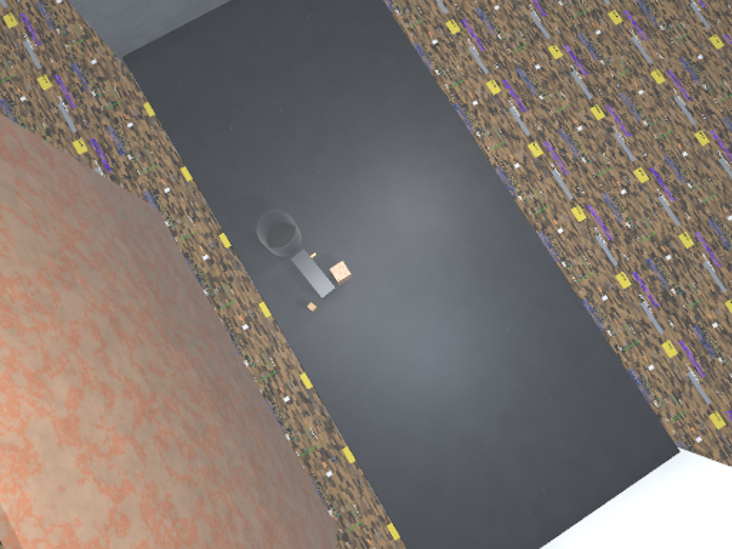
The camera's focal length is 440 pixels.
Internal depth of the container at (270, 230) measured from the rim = 11 centimetres
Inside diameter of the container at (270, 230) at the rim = 9 centimetres
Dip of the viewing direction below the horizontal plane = 83 degrees
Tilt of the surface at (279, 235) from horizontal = 1 degree
